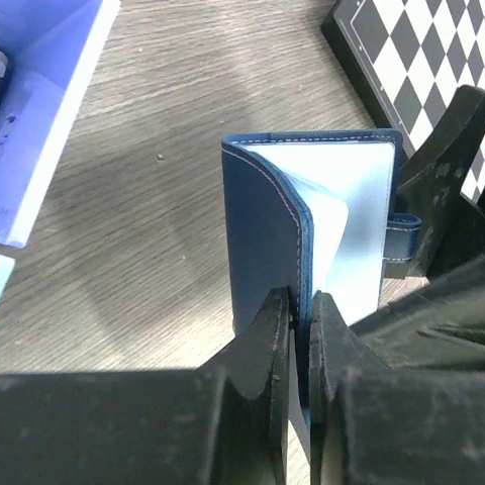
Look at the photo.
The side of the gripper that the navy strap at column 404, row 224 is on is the right.
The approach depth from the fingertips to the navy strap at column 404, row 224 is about 5.2cm.
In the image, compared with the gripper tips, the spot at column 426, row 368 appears lower.
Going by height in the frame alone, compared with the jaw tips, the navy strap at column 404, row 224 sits higher.
